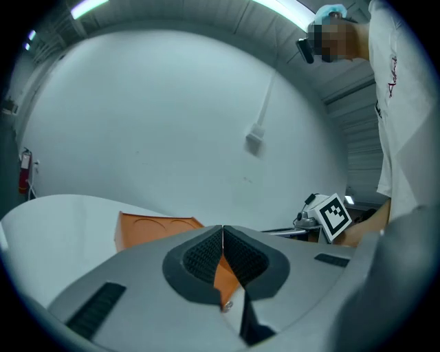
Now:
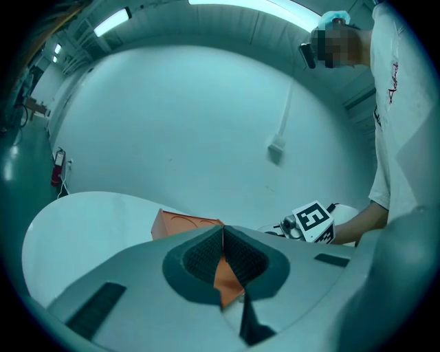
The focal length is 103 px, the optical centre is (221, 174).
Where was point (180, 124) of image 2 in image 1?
[149, 110]
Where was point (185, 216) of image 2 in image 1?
[152, 218]
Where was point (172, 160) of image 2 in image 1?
[140, 152]
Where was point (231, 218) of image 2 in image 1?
[206, 215]
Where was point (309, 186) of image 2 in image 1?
[287, 178]
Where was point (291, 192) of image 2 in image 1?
[269, 184]
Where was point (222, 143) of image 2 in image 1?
[196, 132]
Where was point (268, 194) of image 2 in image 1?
[246, 186]
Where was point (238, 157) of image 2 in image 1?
[213, 147]
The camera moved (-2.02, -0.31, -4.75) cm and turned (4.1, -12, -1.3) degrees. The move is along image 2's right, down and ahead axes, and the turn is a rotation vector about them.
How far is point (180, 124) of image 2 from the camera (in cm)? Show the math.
Match in image 1: (149, 110)
Lens distortion: too large to triangulate
Depth by eye: about 57.3 cm
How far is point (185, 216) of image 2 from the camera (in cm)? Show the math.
Match in image 1: (152, 218)
Lens distortion: too large to triangulate
Depth by eye: about 31.3 cm
